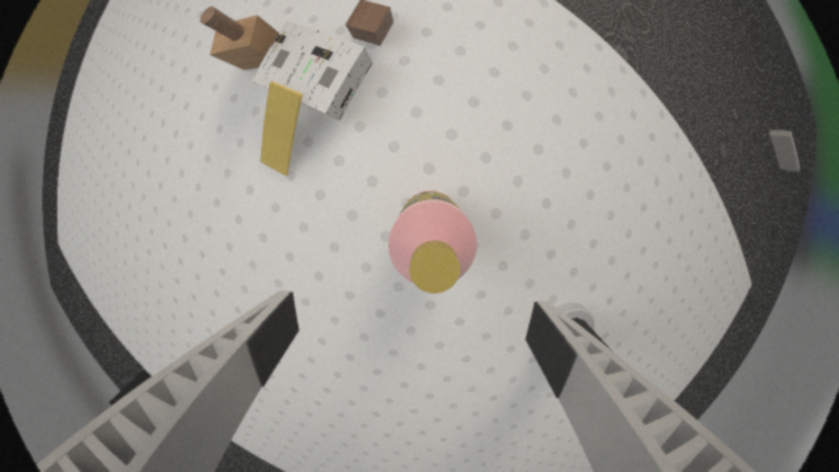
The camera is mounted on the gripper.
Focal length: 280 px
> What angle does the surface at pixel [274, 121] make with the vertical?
60°.
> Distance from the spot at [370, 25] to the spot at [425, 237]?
9.4 in.
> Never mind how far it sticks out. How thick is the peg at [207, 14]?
0.8 in.
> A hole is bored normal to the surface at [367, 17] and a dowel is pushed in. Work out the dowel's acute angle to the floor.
90°.
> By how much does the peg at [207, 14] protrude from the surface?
2.2 in.
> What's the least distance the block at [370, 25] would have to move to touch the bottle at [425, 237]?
7.2 in.
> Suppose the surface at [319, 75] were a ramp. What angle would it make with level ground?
0°.
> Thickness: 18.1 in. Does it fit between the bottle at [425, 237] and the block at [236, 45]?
No.
